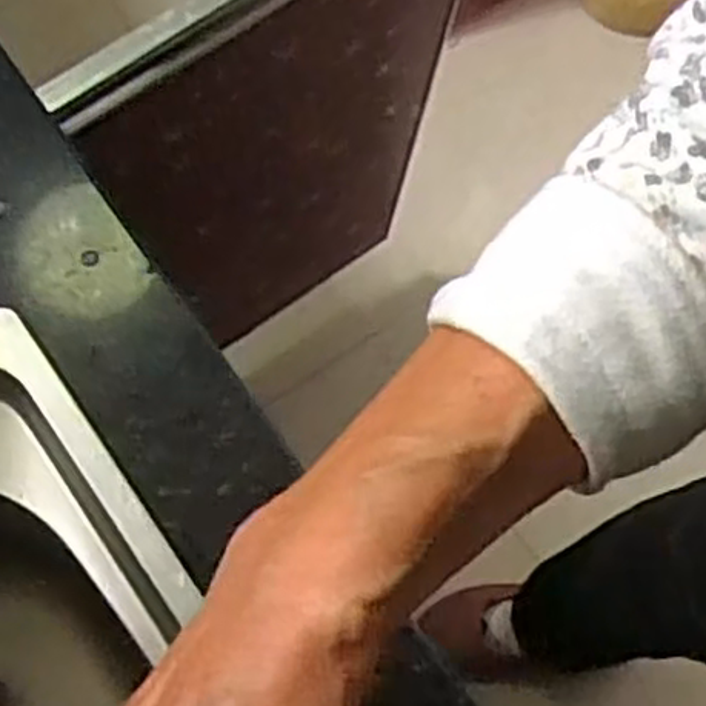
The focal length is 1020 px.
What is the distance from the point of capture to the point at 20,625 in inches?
25.29

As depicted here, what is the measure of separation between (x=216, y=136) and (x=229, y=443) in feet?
1.172

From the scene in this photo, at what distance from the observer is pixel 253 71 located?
2.453 feet

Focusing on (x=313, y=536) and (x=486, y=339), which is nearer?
(x=313, y=536)

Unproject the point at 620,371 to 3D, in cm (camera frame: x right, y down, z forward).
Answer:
(6.7, 0.5, 26.7)

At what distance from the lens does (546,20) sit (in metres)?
1.534

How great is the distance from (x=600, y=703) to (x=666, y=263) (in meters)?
1.108

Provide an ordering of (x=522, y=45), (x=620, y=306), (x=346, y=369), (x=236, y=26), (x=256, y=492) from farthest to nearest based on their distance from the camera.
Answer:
(x=522, y=45) → (x=346, y=369) → (x=236, y=26) → (x=256, y=492) → (x=620, y=306)

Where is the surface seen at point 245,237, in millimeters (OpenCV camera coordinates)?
(-104, -110, 979)

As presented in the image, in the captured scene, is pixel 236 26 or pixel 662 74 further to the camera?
pixel 236 26

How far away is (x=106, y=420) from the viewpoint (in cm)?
48.9

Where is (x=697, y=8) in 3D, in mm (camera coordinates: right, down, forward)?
(99, -100, 318)

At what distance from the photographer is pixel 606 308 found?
10.47 inches

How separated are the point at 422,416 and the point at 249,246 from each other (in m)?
0.767

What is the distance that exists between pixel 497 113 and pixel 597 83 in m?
0.184

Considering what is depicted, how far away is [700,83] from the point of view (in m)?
0.287

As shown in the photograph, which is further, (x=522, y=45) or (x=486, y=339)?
(x=522, y=45)

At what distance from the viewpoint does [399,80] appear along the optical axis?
93.1 cm

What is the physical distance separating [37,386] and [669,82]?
1.062 ft

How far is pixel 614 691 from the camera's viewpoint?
4.125 ft

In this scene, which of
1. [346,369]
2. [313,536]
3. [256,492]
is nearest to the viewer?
[313,536]

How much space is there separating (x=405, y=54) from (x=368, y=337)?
1.629 feet

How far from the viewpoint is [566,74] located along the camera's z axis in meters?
1.550
